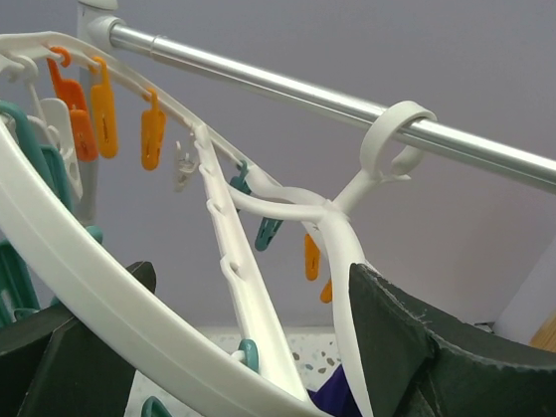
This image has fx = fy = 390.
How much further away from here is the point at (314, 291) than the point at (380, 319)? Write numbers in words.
Sixty-nine centimetres

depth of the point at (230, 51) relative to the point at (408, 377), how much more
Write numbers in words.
Forty-four centimetres

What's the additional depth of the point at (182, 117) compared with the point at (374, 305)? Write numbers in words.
Twenty-two centimetres

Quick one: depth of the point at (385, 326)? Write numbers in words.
Ten centimetres

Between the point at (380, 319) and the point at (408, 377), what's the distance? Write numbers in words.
Two centimetres

